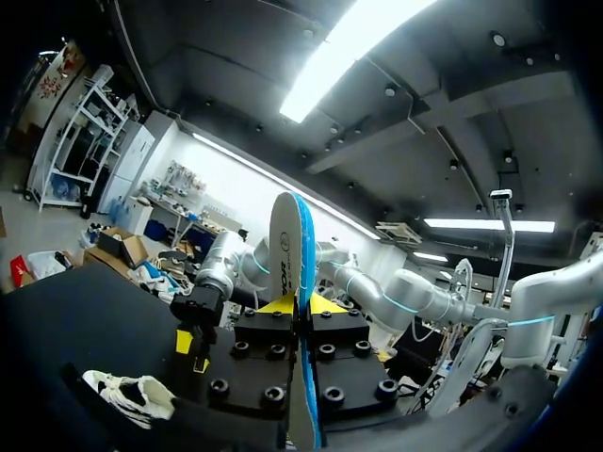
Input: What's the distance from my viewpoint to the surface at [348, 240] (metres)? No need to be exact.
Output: 5.84m.
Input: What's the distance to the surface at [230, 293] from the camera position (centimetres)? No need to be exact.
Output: 44cm.
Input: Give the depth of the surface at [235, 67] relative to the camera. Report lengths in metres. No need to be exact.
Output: 2.48m.
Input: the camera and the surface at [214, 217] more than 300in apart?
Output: No.
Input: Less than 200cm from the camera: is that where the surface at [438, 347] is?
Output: Yes.
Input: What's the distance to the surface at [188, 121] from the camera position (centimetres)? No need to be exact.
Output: 370cm.
